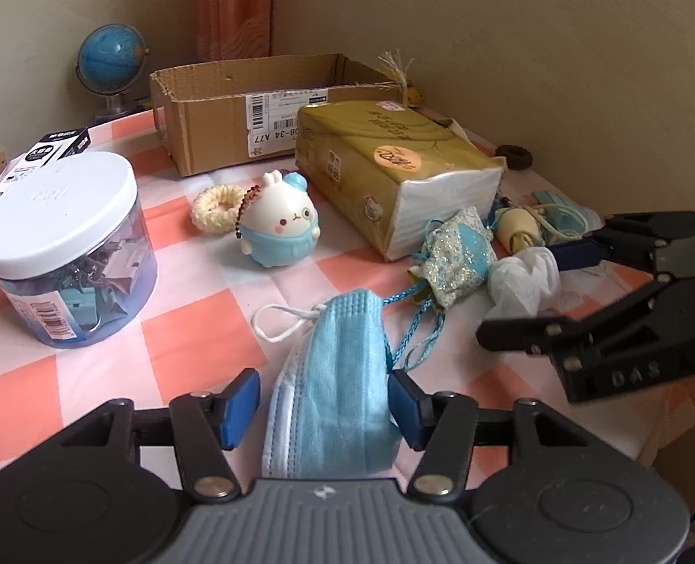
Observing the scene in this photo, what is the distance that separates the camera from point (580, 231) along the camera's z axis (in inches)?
9.21

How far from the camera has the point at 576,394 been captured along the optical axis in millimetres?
126

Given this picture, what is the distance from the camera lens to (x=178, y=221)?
246 millimetres

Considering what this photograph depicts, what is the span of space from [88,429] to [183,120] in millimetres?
243

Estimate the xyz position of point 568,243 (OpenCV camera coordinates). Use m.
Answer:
(0.143, -0.025, 0.209)

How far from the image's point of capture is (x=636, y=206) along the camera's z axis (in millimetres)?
295

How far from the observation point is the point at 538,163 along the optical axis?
15.06 inches

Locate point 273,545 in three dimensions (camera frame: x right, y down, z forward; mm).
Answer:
(-11, 40, 45)

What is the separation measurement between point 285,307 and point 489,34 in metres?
0.416

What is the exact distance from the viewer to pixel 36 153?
279 mm

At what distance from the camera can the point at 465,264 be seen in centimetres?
21.2

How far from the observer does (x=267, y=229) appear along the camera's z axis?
7.69 inches

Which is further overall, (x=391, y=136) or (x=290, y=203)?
(x=391, y=136)

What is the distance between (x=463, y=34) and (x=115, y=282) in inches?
18.90

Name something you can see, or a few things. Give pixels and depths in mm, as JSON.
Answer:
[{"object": "clip jar", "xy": [63, 248], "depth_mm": 127}, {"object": "open cardboard box", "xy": [208, 113], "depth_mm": 252}, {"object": "tissue pack", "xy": [394, 168], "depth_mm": 205}, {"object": "blue face mask", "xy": [333, 353], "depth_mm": 137}]

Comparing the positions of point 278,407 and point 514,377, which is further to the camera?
point 514,377

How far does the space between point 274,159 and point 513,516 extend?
0.324 metres

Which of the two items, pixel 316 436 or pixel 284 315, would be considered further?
pixel 284 315
